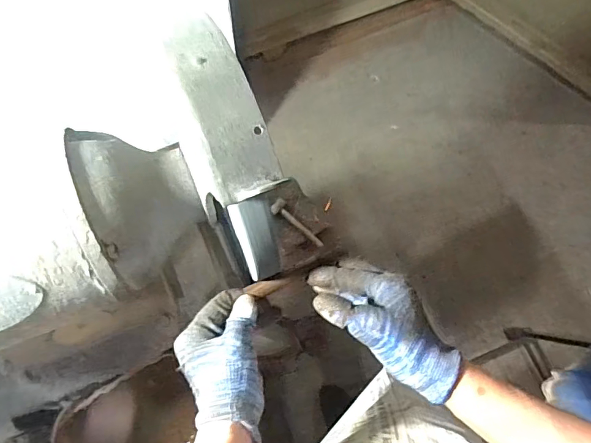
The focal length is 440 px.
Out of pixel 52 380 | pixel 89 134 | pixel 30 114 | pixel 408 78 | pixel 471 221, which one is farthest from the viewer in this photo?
pixel 408 78

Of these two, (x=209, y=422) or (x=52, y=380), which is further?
(x=52, y=380)

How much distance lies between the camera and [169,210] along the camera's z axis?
382 mm

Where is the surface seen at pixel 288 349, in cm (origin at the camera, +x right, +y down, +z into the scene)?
(-2.1, 36.3, 125.6)

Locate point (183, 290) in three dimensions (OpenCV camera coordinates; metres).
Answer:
(-0.147, 0.091, 0.584)

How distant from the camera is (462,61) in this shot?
1595 millimetres

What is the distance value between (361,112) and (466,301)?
0.69 metres

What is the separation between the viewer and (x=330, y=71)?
1.63 m

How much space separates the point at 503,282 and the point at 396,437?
1.05 meters

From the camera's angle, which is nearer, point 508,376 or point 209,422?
point 209,422

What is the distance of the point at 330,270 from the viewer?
41.3cm

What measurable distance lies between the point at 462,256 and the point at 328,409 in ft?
1.99

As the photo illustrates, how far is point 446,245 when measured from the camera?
137.0 centimetres

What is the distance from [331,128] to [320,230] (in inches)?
32.38

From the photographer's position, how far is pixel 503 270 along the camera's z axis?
1.36 metres

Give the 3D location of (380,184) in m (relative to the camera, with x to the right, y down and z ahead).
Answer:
(0.274, -0.120, 1.442)

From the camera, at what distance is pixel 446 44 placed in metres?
1.59

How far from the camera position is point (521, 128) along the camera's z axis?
1.55 metres

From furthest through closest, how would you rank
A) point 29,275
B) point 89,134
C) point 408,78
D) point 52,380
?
point 408,78
point 52,380
point 89,134
point 29,275

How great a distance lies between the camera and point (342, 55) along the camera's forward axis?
1.64 m

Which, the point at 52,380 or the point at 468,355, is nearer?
the point at 52,380

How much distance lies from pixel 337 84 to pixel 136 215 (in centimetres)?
137.3

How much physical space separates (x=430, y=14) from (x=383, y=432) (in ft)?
5.21
